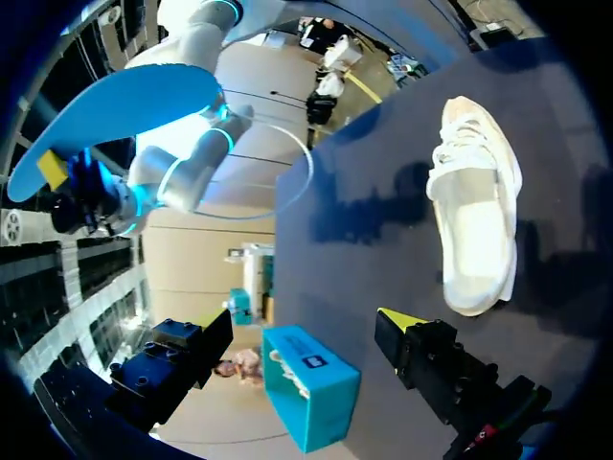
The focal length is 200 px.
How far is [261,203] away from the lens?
85.69 inches

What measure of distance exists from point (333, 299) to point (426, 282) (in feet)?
0.934

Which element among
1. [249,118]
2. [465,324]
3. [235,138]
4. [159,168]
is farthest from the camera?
[249,118]

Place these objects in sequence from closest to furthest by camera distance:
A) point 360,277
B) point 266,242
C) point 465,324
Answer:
point 465,324, point 360,277, point 266,242

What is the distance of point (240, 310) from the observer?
1699 millimetres

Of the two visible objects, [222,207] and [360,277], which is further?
[222,207]

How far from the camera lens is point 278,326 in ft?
2.985

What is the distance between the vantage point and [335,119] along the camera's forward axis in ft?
6.333

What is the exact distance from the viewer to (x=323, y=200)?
1.987 feet

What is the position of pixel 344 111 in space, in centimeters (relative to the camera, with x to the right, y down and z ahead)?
(40.8, -126.9, 178.7)

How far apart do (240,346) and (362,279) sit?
265.1 cm

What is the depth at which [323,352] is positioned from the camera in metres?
0.506

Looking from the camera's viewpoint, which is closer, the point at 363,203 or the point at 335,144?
the point at 363,203

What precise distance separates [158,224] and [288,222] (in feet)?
5.539

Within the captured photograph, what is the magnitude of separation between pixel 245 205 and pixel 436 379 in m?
2.204

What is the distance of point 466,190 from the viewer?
194 mm

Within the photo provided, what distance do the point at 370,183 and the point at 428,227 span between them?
178 mm

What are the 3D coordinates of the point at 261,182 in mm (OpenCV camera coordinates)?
(-477, -569, 2127)

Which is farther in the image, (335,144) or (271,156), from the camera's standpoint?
(271,156)

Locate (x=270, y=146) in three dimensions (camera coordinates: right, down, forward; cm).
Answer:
(-37.9, -98.4, 208.1)

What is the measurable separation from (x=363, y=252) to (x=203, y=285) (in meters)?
2.132

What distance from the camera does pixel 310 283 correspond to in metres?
0.645

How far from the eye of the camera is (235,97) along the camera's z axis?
1807 mm
